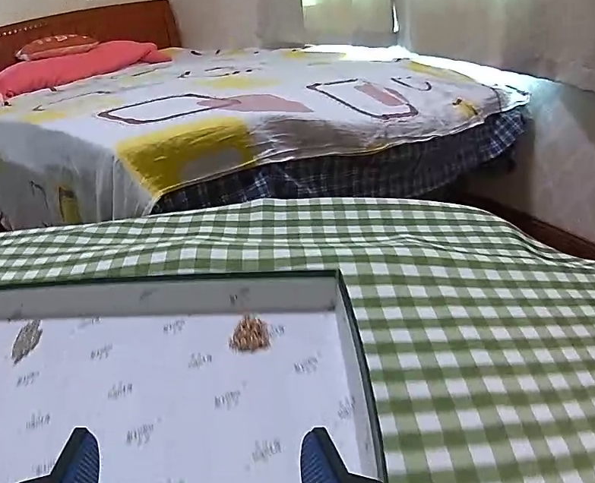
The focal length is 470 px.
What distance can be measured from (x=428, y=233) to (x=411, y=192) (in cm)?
62.8

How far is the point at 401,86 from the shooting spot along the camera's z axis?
1242 millimetres

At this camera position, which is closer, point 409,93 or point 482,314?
point 482,314

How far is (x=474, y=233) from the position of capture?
0.546 metres

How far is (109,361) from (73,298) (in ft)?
0.254

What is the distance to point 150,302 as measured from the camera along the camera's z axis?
1.168ft

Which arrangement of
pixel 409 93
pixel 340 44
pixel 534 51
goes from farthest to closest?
1. pixel 340 44
2. pixel 534 51
3. pixel 409 93

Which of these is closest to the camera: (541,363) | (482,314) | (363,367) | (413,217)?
(363,367)

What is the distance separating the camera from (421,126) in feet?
3.572

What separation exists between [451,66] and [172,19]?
1887 millimetres

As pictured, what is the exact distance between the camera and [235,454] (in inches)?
9.52

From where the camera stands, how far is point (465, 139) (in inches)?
49.20

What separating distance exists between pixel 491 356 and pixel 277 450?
0.179 metres

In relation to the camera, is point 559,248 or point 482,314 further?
point 559,248

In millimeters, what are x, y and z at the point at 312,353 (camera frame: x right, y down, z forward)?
(12, 77, 321)

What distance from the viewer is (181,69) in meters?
1.599

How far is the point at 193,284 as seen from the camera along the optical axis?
35.4 cm

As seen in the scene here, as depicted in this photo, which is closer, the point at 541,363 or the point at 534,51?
the point at 541,363

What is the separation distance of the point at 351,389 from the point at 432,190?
3.395ft

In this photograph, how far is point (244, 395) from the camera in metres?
0.284

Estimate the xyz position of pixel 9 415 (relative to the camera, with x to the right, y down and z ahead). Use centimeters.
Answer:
(-19.1, 11.2, 25.4)

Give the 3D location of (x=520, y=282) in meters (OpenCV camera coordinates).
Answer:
(0.218, 0.030, 0.420)

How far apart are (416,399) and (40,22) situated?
272.1 centimetres
